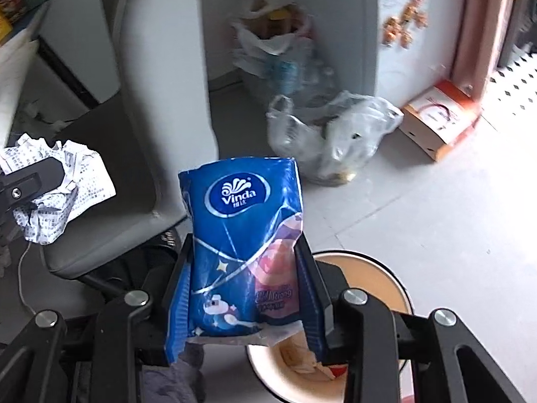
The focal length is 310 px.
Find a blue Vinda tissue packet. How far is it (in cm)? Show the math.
Position in the image: (243, 203)
Edges: (193, 253), (293, 248)
Size in pixels = √((293 − 193)² + (253 − 248)²) = 100 px
Real size ≈ 3.4 cm
Depth = focal length × real size ÷ size in pixels = 310 × 3.4 ÷ 100 = 10.5 cm
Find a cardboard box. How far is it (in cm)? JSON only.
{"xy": [442, 117], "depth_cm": 87.1}
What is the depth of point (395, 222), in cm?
82.6
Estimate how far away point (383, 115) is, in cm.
73.2
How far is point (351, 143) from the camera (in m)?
0.811
